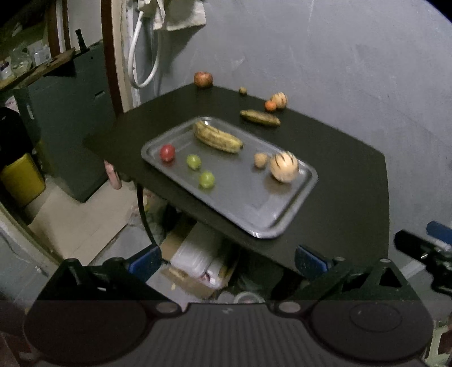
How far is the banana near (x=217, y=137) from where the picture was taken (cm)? Roughly 40.3 centimeters.
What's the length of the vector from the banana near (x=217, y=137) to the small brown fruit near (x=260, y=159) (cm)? Straight line: 9.5 centimeters.
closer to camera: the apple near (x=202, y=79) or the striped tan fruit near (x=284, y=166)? Should be the striped tan fruit.
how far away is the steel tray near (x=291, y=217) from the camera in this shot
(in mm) Estimated at 313 millimeters.
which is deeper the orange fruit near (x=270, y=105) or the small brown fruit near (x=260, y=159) Probably the orange fruit.
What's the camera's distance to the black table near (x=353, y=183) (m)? About 0.400 meters from the camera.
